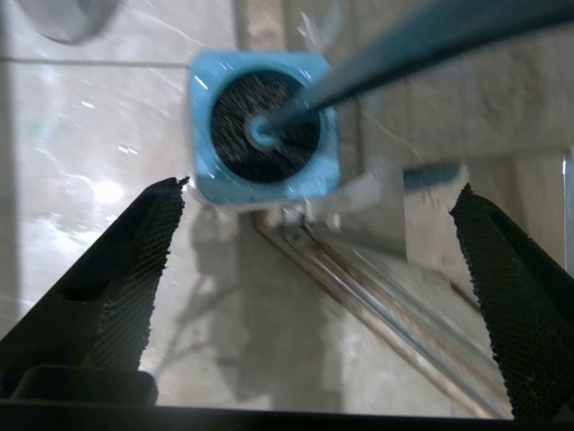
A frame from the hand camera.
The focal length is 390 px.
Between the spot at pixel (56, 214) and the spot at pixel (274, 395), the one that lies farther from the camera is the spot at pixel (274, 395).
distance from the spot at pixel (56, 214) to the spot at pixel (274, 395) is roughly 31 cm
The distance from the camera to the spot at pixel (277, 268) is 44 cm.
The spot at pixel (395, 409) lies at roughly 47 cm from the camera.
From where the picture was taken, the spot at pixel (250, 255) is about 43 cm away.
